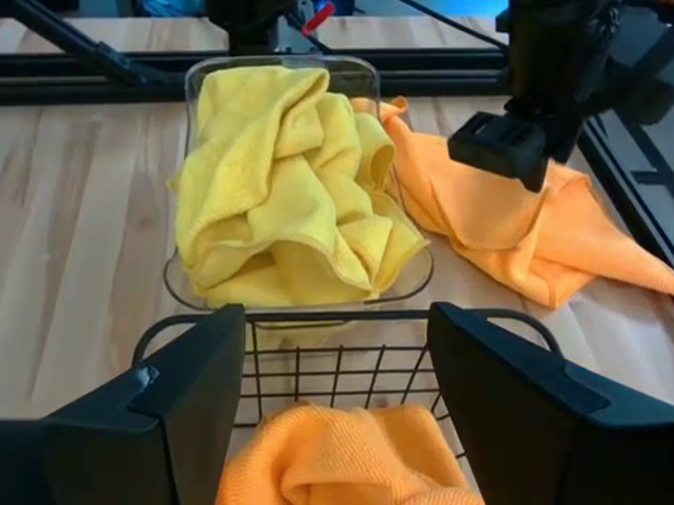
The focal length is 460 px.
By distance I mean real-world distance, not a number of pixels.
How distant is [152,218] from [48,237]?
93 mm

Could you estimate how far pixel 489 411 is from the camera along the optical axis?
83 mm

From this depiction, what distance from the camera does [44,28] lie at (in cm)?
42.6

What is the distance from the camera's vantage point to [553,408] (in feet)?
0.216

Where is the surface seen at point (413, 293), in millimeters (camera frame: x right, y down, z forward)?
(64, 35, 397)

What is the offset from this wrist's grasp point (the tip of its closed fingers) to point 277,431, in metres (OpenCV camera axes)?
(-0.035, 0.078, 0.133)

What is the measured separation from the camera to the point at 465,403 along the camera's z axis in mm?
91

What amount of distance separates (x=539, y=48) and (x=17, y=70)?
547 mm

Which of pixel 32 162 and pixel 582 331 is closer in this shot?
pixel 582 331

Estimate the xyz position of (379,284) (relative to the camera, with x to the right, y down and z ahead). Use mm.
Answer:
(28, 21, 311)

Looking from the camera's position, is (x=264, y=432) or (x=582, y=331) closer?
(x=264, y=432)

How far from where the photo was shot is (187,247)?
0.286 meters

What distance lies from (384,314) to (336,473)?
83 millimetres

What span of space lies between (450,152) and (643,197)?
0.869ft

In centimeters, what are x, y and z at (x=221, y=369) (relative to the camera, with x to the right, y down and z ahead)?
(-2.1, 2.1, 8.2)

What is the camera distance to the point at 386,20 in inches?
25.58

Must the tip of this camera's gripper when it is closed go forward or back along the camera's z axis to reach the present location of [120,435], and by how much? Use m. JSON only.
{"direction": "back", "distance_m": 0.064}

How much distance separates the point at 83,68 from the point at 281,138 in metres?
0.356

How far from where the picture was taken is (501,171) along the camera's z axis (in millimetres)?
301

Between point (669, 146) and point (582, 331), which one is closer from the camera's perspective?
point (582, 331)

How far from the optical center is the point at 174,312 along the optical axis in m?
0.367

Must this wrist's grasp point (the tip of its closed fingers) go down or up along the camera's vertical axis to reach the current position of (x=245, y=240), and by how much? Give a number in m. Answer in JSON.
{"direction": "up", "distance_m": 0.025}

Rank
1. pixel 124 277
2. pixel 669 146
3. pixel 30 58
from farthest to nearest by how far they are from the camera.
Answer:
pixel 669 146
pixel 30 58
pixel 124 277

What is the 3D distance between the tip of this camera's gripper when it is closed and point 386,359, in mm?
264

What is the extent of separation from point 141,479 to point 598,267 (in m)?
0.445

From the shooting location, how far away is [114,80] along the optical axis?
0.485 meters

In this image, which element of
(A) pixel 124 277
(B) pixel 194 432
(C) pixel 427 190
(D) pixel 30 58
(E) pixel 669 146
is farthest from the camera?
(E) pixel 669 146
